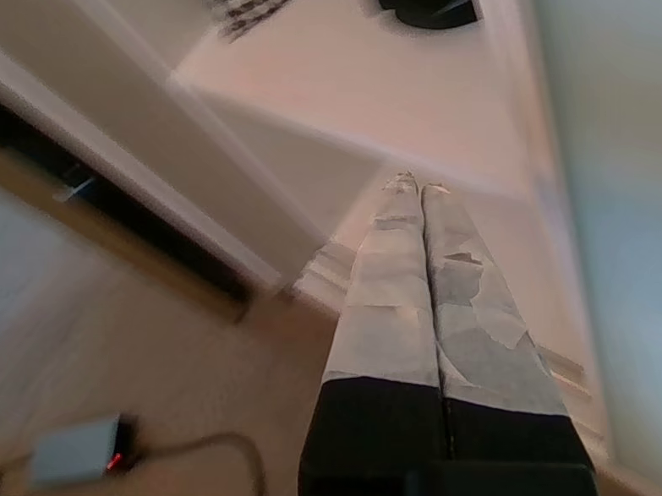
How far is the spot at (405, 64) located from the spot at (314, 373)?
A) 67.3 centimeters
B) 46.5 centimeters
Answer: A
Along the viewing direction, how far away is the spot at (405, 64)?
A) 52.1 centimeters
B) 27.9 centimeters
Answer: A
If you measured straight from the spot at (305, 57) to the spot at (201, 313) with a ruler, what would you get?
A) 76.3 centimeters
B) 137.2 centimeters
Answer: A
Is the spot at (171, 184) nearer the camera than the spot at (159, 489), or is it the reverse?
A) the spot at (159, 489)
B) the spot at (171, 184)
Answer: B
